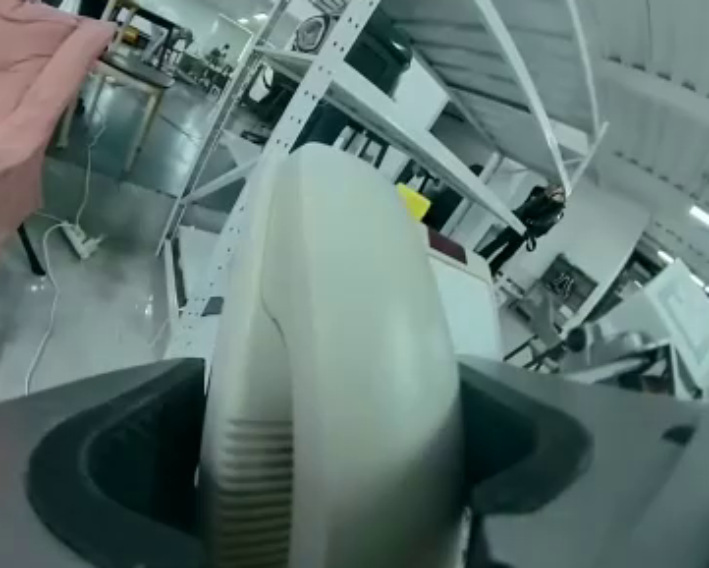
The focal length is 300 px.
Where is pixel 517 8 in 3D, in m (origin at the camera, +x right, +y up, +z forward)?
(0.799, 1.167, 0.892)

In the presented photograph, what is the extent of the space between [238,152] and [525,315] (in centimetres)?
493.5

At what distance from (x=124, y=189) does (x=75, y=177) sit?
0.202 meters

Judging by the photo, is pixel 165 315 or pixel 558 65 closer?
pixel 165 315

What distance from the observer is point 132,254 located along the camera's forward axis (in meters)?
1.060

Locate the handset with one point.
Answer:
(330,374)

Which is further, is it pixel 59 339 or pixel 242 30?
pixel 242 30

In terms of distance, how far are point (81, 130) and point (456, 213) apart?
8.334ft

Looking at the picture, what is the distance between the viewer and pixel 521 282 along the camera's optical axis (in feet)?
15.436

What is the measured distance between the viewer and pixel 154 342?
2.943ft

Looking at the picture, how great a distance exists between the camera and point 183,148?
59.62 inches

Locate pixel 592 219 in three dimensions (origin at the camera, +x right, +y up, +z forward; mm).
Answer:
(3887, 832, 4145)

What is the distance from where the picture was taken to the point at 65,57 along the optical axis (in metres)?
0.369

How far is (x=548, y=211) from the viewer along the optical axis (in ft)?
5.573

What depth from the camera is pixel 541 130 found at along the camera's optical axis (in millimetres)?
1111

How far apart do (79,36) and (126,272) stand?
0.868 m

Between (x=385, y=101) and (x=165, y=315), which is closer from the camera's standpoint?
(x=385, y=101)

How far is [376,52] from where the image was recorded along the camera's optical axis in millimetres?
672
